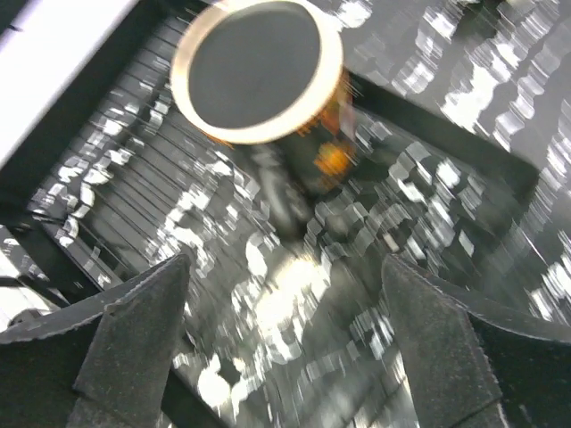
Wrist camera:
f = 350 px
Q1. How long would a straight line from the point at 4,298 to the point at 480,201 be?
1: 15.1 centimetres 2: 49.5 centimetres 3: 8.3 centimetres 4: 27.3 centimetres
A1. 2

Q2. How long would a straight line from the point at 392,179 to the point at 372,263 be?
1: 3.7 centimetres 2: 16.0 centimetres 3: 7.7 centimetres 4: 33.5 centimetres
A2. 3

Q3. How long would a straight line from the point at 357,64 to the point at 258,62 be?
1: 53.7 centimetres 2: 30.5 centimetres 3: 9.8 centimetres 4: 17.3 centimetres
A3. 4

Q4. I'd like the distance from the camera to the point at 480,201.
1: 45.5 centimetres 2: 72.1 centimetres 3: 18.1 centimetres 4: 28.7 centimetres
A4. 4

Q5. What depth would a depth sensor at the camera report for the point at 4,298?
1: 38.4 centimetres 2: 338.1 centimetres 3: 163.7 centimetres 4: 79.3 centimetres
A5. 1

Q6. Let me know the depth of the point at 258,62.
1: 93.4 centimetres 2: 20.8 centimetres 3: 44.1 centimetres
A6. 2

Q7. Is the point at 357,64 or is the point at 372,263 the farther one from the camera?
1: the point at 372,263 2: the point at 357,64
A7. 2

